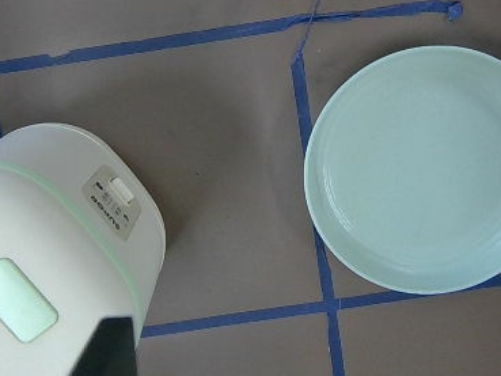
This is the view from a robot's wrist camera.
the small white button left or right of hand:
left
end effector advance needed to reach the small white button:
267 millimetres
